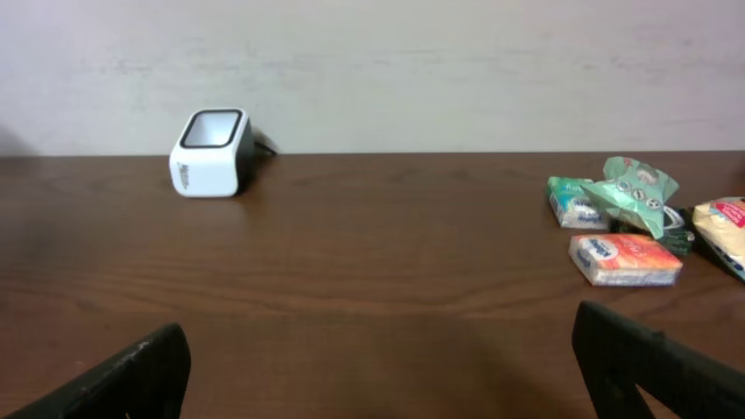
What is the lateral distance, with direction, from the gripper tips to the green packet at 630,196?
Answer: Right by 25.2 centimetres.
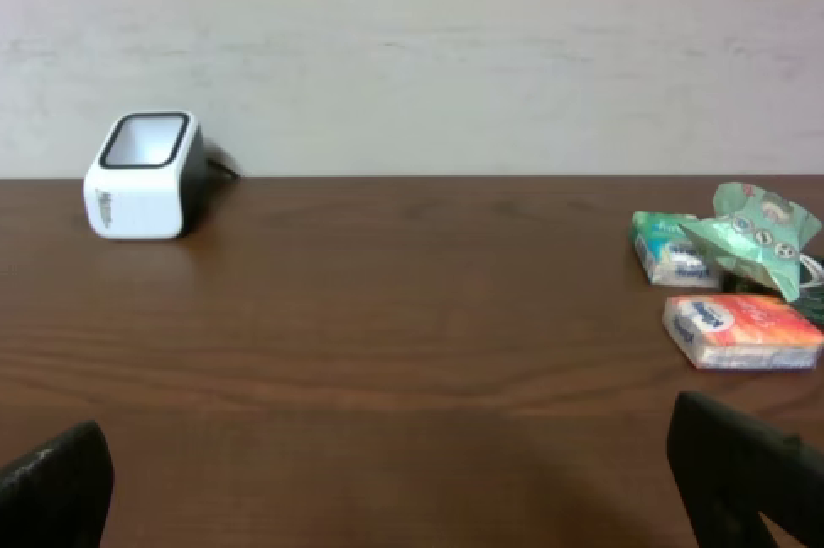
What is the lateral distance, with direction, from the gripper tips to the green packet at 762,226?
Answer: Right by 26.3 centimetres.
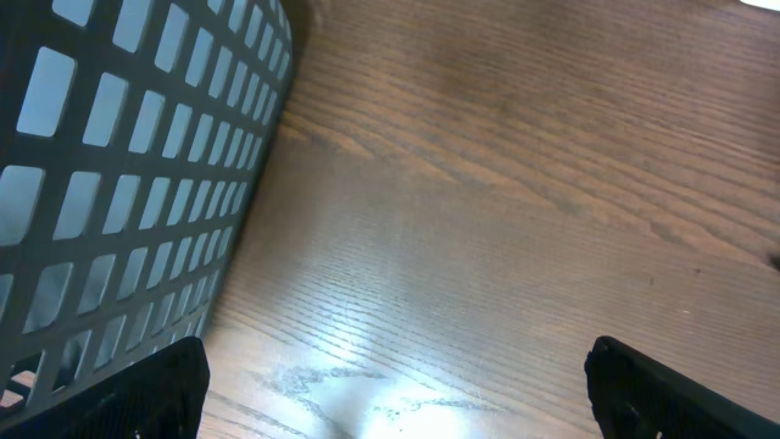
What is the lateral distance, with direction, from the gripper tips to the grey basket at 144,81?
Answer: Left by 9.9 centimetres.
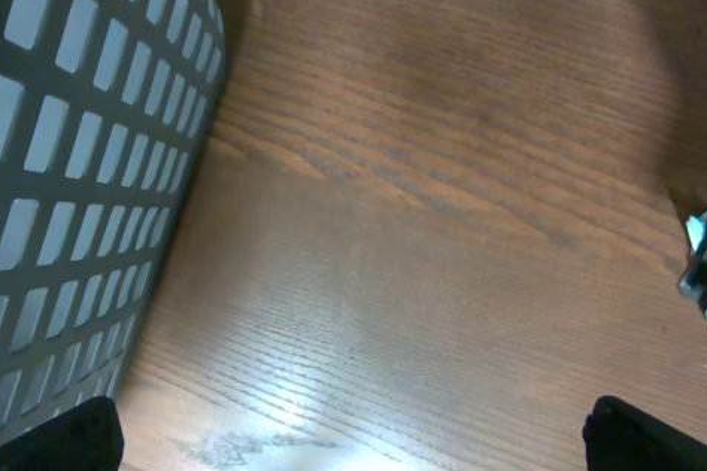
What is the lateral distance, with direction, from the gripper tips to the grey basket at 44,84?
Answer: Left by 10.0 centimetres.
